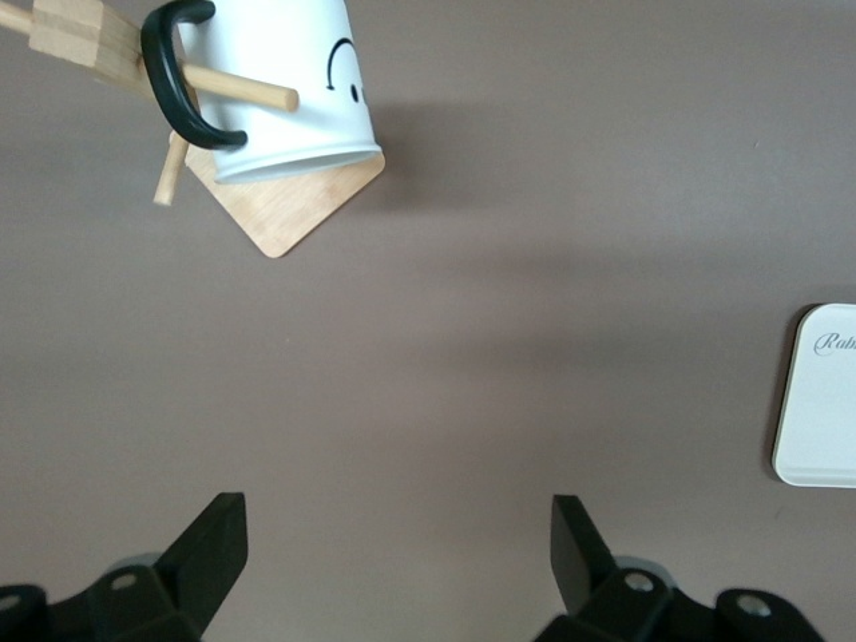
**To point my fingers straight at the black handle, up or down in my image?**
Shift up, then it points at the black handle.

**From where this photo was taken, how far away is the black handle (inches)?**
8.9 inches or so.

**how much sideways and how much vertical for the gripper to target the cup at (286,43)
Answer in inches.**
I'd say 2.3 inches left and 7.4 inches up.

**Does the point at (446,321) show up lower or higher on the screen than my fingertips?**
The point at (446,321) is higher in the 2D image.

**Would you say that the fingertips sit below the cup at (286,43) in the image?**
Yes.

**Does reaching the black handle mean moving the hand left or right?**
Left, judging by the image.

